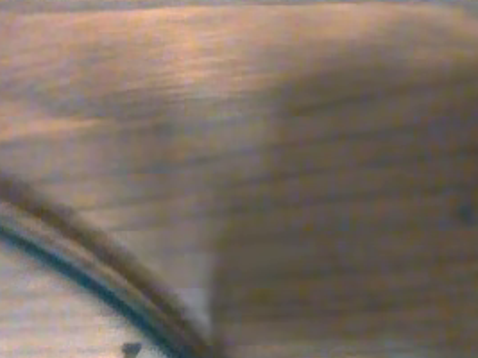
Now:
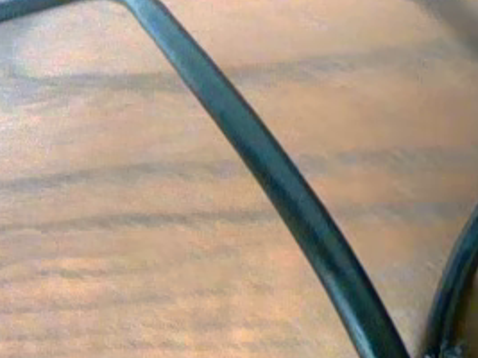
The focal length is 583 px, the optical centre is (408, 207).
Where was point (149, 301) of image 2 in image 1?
out of view
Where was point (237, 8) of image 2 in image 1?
out of view
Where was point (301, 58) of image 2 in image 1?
out of view
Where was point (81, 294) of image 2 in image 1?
out of view
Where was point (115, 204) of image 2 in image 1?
out of view
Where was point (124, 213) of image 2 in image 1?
out of view
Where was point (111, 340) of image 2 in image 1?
out of view
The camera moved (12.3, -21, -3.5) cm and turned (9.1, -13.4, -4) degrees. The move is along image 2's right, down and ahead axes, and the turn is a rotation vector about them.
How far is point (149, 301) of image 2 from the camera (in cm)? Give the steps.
In image 1: out of view, so can't triangulate
Estimated depth: about 13.1 cm
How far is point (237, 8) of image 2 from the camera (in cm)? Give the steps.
In image 1: out of view, so can't triangulate
Estimated depth: about 12.8 cm
